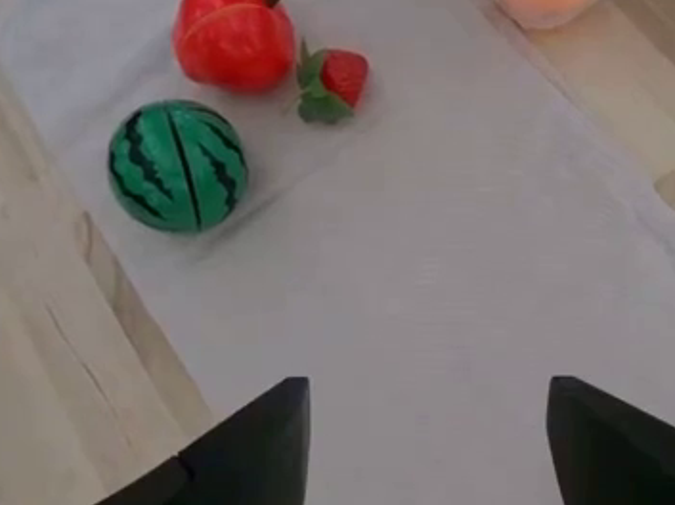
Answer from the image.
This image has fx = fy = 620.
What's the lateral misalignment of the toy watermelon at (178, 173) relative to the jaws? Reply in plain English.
Centering the tool tip on the toy watermelon at (178, 173) calls for a sideways translation of 9.8 centimeters left.
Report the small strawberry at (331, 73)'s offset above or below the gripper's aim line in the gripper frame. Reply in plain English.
The gripper's vertical error to the small strawberry at (331, 73), expressed in its own frame, is 5.1 centimeters up.
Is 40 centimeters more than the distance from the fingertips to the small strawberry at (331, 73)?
Yes
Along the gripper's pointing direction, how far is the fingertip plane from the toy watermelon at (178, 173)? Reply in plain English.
The forward offset of the toy watermelon at (178, 173) from the gripper's fingertips along the approach axis is 17.3 centimeters.
